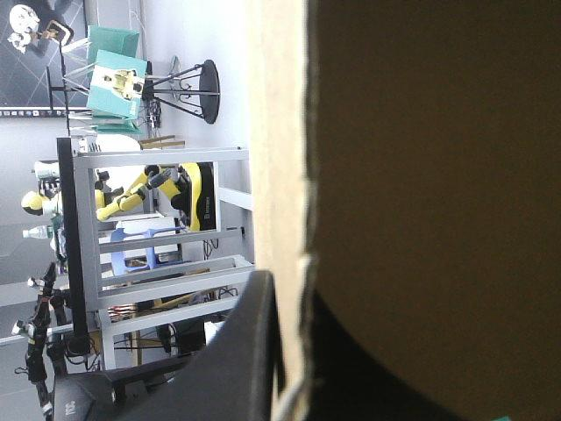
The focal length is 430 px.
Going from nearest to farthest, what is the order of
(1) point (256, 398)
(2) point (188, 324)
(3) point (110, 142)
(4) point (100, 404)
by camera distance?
(1) point (256, 398) < (4) point (100, 404) < (2) point (188, 324) < (3) point (110, 142)

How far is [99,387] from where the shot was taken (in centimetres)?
155.8

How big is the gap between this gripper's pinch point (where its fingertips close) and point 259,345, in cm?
4.0

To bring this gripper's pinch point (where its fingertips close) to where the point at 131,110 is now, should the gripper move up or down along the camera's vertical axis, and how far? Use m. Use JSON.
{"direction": "up", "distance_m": 0.665}

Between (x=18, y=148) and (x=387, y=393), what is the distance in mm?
4927

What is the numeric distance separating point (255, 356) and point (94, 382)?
1772 mm

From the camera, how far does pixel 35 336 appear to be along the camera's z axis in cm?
207.0

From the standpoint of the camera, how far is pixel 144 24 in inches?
194.43

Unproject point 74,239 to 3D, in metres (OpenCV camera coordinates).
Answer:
(-0.773, 0.191, 1.665)

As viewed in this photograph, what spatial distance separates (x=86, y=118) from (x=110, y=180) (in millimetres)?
533

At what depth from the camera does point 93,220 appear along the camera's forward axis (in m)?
1.745

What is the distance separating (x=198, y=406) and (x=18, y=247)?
4.790 meters

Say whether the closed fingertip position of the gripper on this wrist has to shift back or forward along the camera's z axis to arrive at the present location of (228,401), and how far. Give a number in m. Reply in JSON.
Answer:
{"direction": "back", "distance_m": 0.058}

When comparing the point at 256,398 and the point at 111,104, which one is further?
the point at 111,104

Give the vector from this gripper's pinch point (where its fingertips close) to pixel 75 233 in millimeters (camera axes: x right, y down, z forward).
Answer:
(-769, 140, 1548)

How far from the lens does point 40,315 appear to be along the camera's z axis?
6.911 ft

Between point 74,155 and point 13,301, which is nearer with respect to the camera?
point 74,155

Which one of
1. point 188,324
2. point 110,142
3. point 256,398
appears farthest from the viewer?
point 110,142

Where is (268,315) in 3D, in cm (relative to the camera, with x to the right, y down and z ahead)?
(-0.2, 2.7, 9.3)

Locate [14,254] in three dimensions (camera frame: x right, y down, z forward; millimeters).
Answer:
(-2477, 622, 4137)

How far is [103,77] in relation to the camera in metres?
3.451

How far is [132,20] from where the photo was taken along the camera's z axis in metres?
4.835

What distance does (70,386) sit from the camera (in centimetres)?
160.7

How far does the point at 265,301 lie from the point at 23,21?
513.0 cm

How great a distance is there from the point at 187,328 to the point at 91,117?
6.561ft

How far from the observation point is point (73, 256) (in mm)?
1662

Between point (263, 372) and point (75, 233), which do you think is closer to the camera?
point (263, 372)
